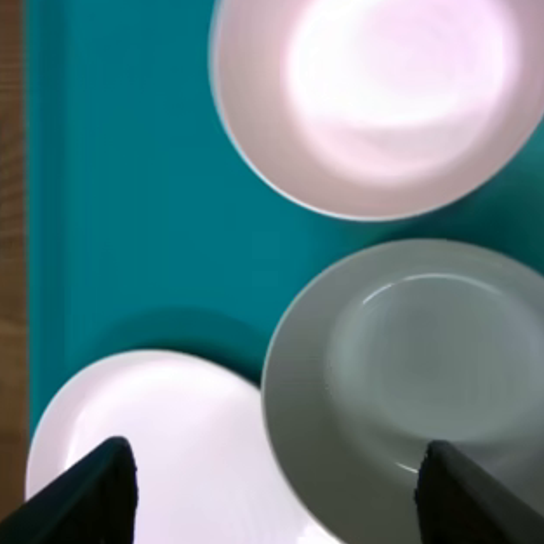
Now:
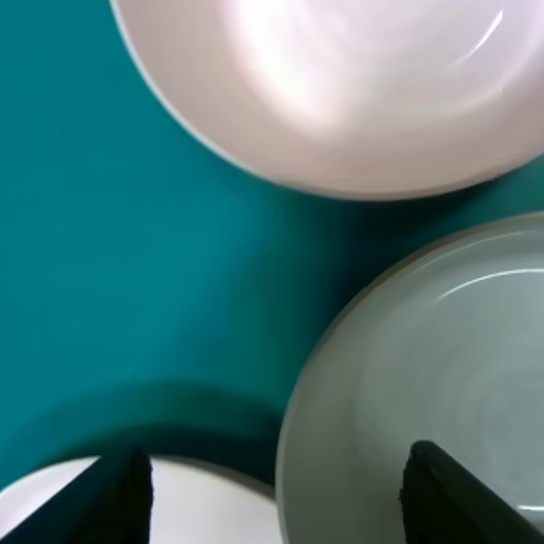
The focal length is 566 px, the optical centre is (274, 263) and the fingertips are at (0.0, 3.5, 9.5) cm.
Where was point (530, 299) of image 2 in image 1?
[445, 297]
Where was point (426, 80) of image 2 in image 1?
[406, 141]
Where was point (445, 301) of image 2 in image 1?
[390, 290]
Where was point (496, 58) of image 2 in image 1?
[451, 135]
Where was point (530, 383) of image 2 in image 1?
[438, 351]
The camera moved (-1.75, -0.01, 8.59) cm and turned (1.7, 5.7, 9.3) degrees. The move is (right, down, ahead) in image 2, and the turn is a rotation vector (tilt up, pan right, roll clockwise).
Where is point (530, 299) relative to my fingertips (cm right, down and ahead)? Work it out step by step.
Match in image 1: (445, 297)
Lens distortion: small
With the camera's turn undone = (445, 297) rotated by (-1.7, -5.7, -9.3) degrees = (390, 290)
Disparity in x = 390 - 530 = -140 px
Pixels from centre = 390 - 274 = 116 px
Depth = (focal length * move right - pixels from centre * move ahead) / disparity = (566 * (-1.75) - 116 * 8.59) / (-140) = (-990.5 - 996.44) / (-140) = -1986.94 / (-140) = 14.2 cm
Right of the camera = (x - centre x) * depth / focal length = (530 - 274) * 14.2 / 566 = 6.4 cm
Down from the camera = (y - centre y) * depth / focal length = (299 - 263) * 14.2 / 566 = 0.9 cm
Offset = (right, down, depth) - fingertips = (6.4, 0.9, 14.2) - (0.0, 3.5, 9.5) = (6.4, -2.6, 4.7) cm
If I closed now, would that point be between the fingertips? no
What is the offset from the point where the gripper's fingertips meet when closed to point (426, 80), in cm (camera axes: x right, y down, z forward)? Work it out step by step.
Match in image 1: (406, 141)
Lens distortion: small
With the camera's turn undone = (406, 141) rotated by (-1.7, -5.7, -9.3) degrees = (328, 145)
Disparity in x = 328 - 426 = -98 px
Pixels from centre = 328 - 274 = 54 px
Depth = (focal length * move right - pixels from centre * move ahead) / disparity = (566 * (-1.75) - 54 * 8.59) / (-98) = (-990.5 - 463.86) / (-98) = -1454.36 / (-98) = 14.8 cm
Right of the camera = (x - centre x) * depth / focal length = (426 - 274) * 14.8 / 566 = 4.0 cm
Down from the camera = (y - centre y) * depth / focal length = (80 - 263) * 14.8 / 566 = -4.8 cm
Offset = (right, down, depth) - fingertips = (4.0, -4.8, 14.8) - (0.0, 3.5, 9.5) = (4.0, -8.3, 5.3) cm
If I closed now, would that point be between the fingertips? no
